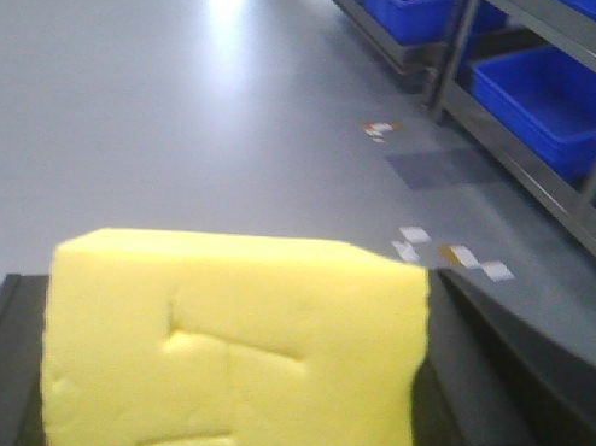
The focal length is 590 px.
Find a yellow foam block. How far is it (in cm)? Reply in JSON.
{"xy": [196, 345], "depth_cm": 8.3}
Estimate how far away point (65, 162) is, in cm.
177.5
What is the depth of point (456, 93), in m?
1.955
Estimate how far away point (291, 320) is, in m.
0.084
